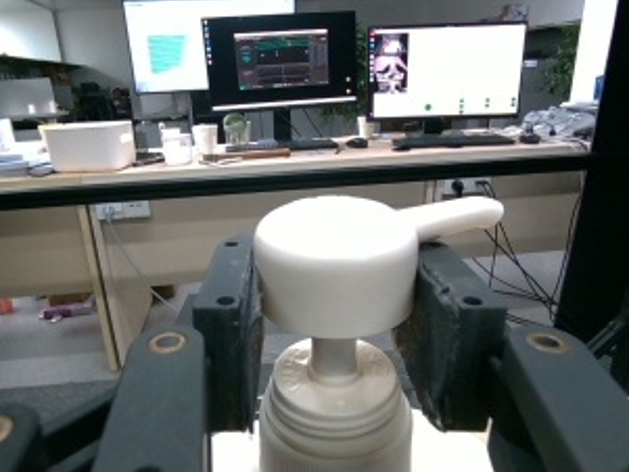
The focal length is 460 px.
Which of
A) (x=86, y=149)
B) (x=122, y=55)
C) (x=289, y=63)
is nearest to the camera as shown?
(x=86, y=149)

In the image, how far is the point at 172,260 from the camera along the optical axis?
5.005ft

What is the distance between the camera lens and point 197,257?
1.540m

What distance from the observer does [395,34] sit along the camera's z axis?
1721mm

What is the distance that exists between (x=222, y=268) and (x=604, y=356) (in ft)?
5.346

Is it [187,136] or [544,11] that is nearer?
[187,136]

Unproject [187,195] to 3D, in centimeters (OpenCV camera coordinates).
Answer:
(-28.4, -9.0, 99.3)

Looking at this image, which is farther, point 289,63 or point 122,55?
point 122,55

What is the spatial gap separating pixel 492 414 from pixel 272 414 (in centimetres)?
4.1

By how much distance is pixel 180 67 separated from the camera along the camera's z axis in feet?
13.299

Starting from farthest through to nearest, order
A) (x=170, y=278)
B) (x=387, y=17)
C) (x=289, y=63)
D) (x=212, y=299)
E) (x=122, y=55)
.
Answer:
(x=387, y=17), (x=122, y=55), (x=289, y=63), (x=170, y=278), (x=212, y=299)

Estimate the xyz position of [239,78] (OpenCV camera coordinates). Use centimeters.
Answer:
(-29.7, -61.9, 176.3)

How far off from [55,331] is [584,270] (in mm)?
1989

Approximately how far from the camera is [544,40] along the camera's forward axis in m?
5.216

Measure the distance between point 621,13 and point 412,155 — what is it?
651mm

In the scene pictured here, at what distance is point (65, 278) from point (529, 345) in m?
1.662

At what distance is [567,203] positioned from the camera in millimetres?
1746

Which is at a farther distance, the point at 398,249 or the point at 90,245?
the point at 90,245

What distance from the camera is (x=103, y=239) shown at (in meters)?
1.449

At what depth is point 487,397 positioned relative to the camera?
7.8 centimetres

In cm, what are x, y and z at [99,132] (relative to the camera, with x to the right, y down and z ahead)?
(-65.9, -31.7, 135.1)

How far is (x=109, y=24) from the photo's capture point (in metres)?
4.528

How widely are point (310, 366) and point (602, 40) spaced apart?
2.668m
